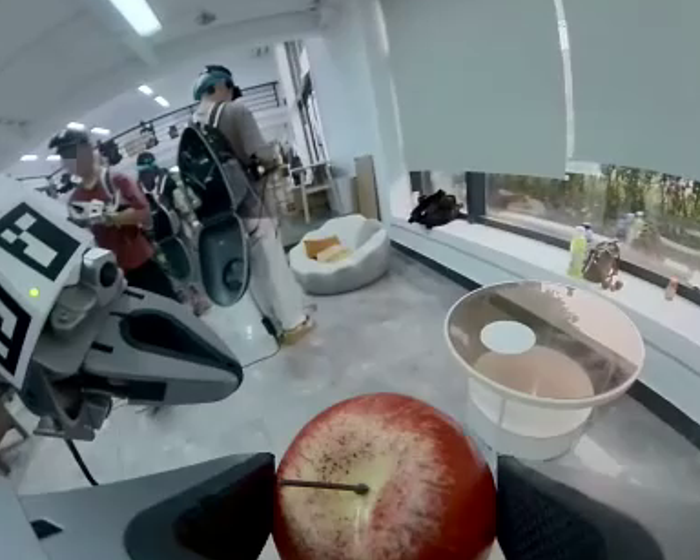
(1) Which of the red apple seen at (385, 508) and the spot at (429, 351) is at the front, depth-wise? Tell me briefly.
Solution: Closer: the red apple seen at (385, 508)
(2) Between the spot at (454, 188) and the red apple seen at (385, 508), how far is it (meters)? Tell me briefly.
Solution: About 2.84 m apart.
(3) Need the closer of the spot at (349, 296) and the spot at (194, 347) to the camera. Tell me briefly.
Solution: The spot at (194, 347) is closer.
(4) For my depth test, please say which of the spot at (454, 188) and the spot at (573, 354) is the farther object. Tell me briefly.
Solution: The spot at (454, 188) lies farther out.
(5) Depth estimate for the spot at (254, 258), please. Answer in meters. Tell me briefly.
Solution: Somewhere near 1.67 m.
